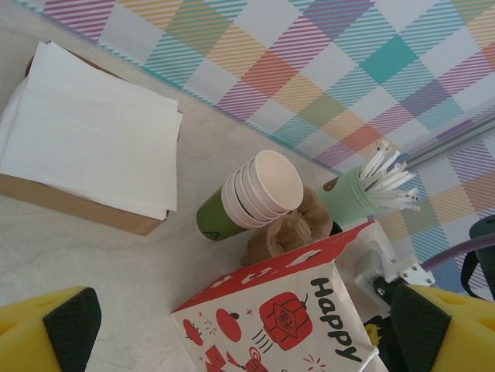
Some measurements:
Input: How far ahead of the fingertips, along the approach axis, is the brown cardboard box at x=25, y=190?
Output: 22.6 centimetres
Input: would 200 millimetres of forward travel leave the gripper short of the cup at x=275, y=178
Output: yes
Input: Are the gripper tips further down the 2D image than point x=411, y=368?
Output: no
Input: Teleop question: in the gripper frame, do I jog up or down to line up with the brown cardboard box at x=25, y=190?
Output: down
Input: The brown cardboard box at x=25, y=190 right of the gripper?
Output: no
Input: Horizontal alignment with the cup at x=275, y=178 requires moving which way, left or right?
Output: right
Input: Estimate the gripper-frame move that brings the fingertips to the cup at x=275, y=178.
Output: 4.6 centimetres to the right, 10.6 centimetres down and 32.4 centimetres forward
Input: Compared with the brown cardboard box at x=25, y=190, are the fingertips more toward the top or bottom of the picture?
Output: bottom
